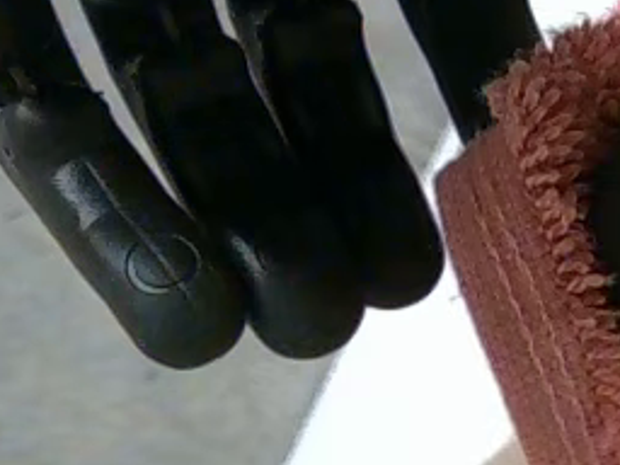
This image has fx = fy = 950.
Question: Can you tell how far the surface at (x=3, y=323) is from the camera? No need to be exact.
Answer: about 57 cm

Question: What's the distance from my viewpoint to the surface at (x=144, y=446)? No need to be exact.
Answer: about 59 cm

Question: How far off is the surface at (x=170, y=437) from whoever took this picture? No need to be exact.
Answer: about 59 cm

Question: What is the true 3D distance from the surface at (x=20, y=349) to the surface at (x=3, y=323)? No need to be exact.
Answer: about 2 cm

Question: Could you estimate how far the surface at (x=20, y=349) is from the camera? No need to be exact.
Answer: about 57 cm

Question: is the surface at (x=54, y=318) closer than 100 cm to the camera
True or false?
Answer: true

